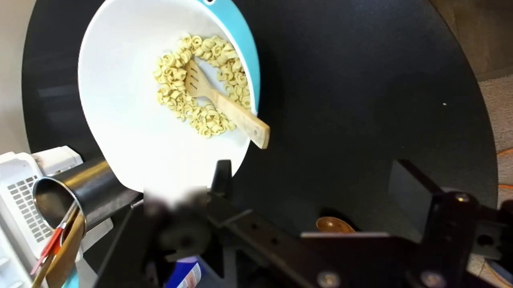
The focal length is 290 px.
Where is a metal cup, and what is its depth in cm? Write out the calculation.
Location: (88, 185)
Edges: (67, 170), (101, 221)
Apparent size = √((101 − 67)² + (221 − 170)²) = 61 px
True size ≈ 12.2 cm
Depth = focal length × true size ÷ apparent size = 290 × 12.2 ÷ 61 = 58.0 cm
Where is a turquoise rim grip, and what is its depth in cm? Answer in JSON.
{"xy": [227, 16], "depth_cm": 32.2}
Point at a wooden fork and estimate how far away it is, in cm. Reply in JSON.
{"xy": [251, 125], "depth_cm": 33.3}
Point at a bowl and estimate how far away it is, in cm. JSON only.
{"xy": [161, 158], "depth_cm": 53.2}
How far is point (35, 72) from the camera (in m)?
0.72
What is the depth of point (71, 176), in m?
0.57
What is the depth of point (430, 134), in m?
0.43
